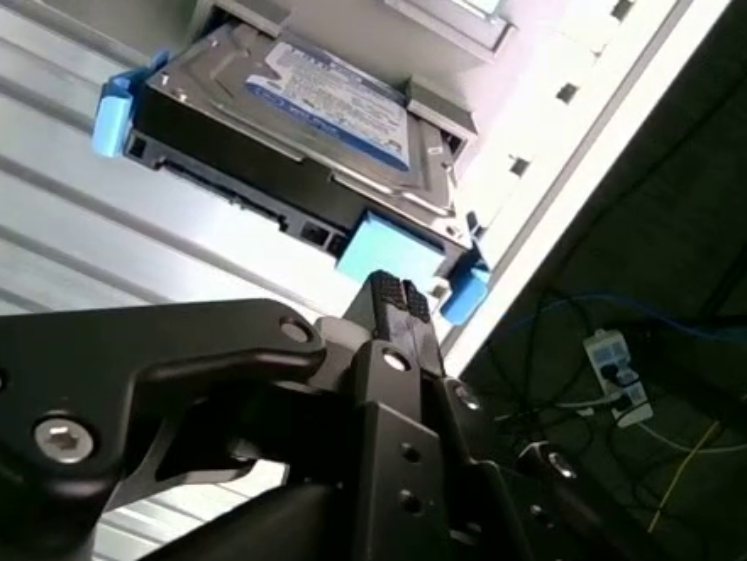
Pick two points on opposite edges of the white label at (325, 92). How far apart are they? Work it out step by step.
Real size ≈ 5.7 cm
Edges: (266, 61), (406, 136)
Size in the image = √((406 - 266)² + (136 - 61)²) = 159 px
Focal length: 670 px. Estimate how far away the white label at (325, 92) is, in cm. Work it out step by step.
Depth = focal length · real size / size in the image = 670 · 5.7 / 159 = 24.0 cm
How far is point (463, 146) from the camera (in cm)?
28.6
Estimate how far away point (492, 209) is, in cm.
34.9
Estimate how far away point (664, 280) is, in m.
1.24
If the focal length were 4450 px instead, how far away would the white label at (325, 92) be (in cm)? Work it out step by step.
Depth = focal length · real size / size in the image = 4450 · 5.7 / 159 = 159.5 cm
